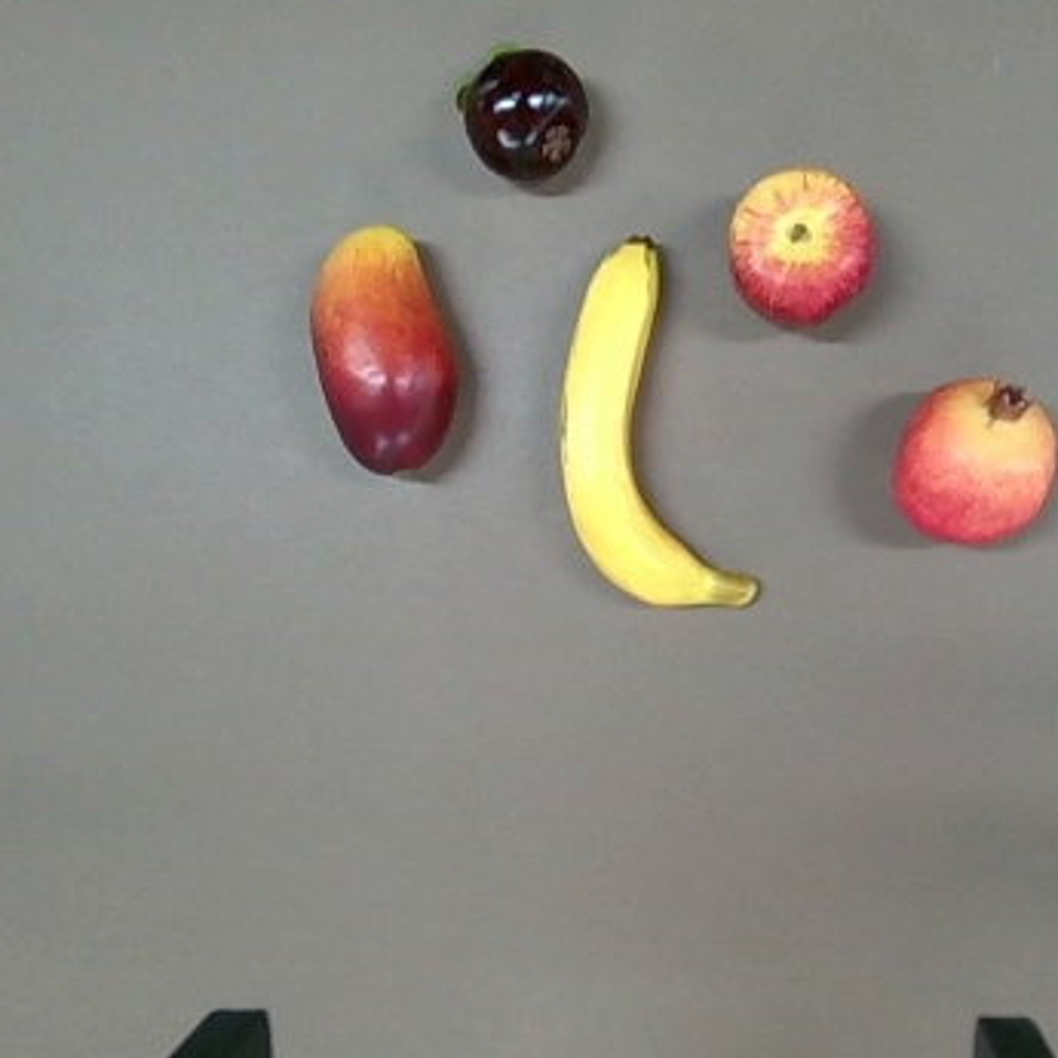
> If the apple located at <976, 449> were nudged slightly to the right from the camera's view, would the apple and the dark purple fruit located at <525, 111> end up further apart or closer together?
Further apart.
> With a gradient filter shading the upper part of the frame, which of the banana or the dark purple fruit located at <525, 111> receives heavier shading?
The dark purple fruit.
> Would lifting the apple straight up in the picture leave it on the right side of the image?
Yes.
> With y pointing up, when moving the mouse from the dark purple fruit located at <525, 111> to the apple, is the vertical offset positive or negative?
Negative.
